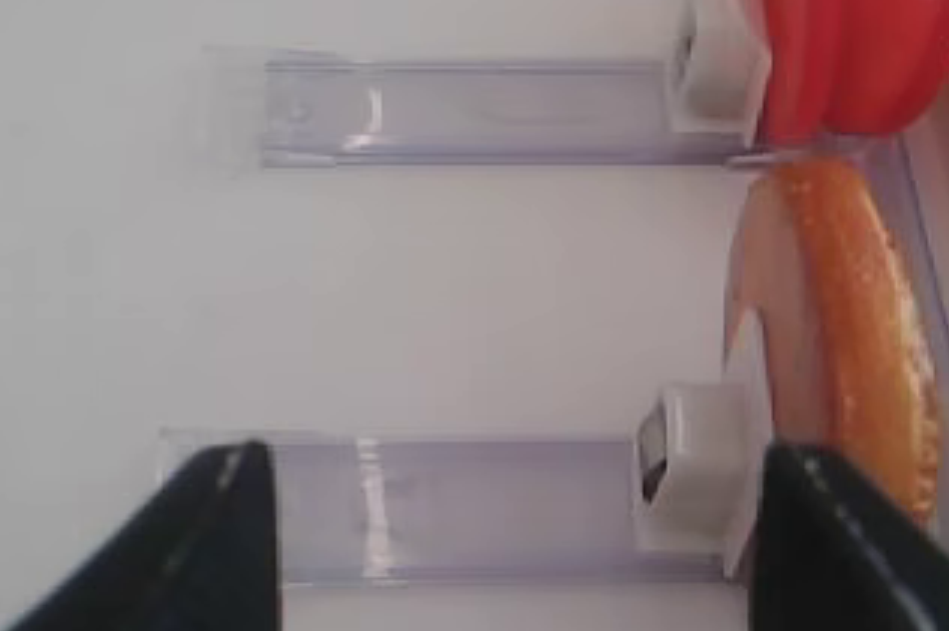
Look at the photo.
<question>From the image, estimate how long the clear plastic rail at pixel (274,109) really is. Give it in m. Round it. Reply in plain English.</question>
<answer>Estimated 0.12 meters.</answer>
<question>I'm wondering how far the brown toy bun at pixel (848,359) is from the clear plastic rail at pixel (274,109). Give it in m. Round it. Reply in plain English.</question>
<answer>0.19 meters or so.</answer>
